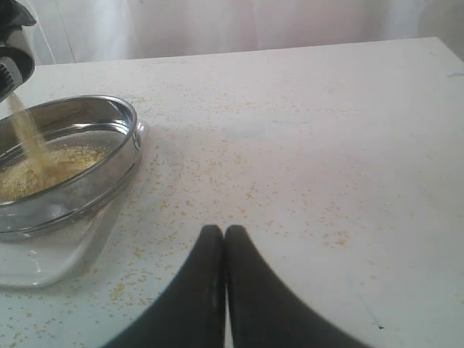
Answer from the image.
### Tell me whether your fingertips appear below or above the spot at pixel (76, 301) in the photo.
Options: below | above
above

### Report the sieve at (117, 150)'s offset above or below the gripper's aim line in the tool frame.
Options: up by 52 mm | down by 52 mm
down by 52 mm

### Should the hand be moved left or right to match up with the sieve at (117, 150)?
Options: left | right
left

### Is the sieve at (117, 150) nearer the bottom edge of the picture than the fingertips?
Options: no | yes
no

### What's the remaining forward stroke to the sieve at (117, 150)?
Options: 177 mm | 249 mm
249 mm

